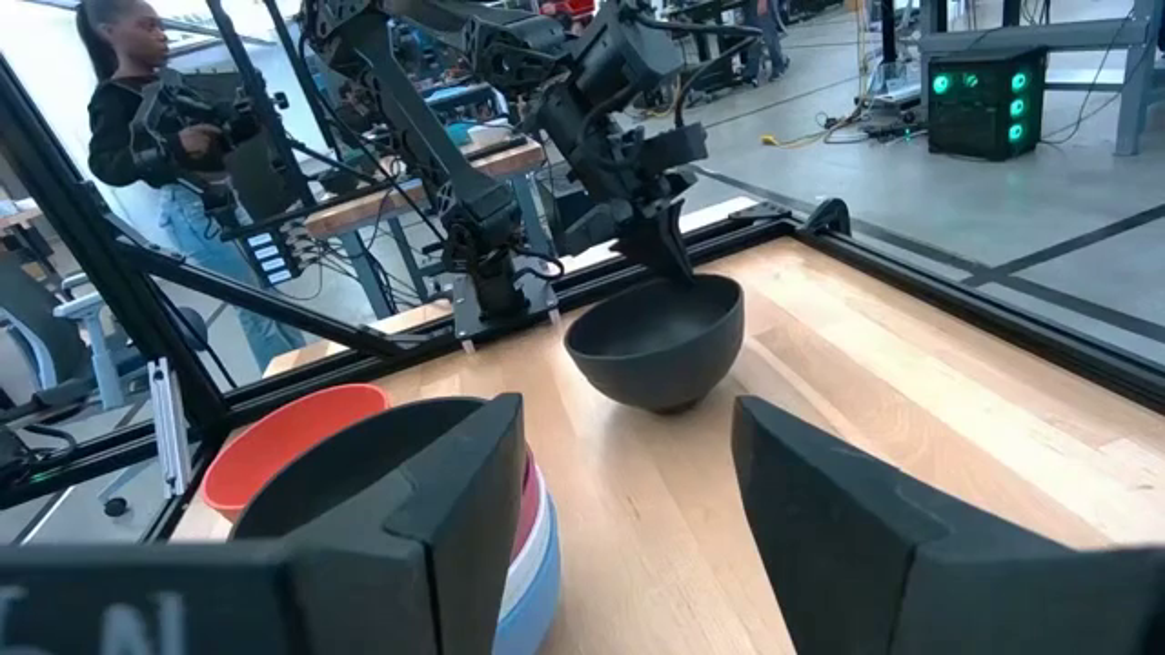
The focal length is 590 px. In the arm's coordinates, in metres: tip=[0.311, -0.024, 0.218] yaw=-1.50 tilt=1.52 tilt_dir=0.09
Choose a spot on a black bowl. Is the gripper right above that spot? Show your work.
Black bowl: at (645, 370)
Where the gripper would land: below the image
Offset right in the image: about -0.007 m
Offset up in the image: about 0.288 m
Image right, in the arm's axes = (cos(yaw), sin(yaw)) = (cos(-1.50), sin(-1.50)) = (0.071, -0.997)
Image up, in the arm's axes = (-sin(yaw), cos(yaw)) = (0.997, 0.071)
Move = offset right * image right + offset up * image up = -0.007 * (0.071, -0.997) + 0.288 * (0.997, 0.071) = (0.287, 0.027) m
Goal = tip + move = (0.311, -0.024) + (0.287, 0.027) = (0.598, 0.003) m
Distance to move = sqrt(0.287^2 + 0.027^2) = 0.288 m
Lined up (within 0.02 m)? 0.288 >= 0.02, so no
